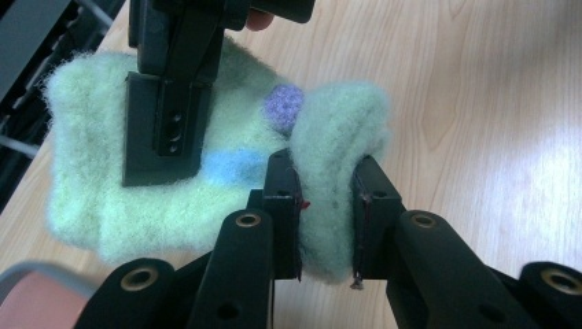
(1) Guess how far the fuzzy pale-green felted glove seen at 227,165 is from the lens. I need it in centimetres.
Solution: about 10.0 centimetres
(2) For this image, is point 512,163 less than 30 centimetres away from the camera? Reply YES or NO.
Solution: YES
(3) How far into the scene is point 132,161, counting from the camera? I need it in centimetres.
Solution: about 9.1 centimetres
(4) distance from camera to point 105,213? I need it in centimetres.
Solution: about 9.1 centimetres
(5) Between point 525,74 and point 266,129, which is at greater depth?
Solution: point 525,74
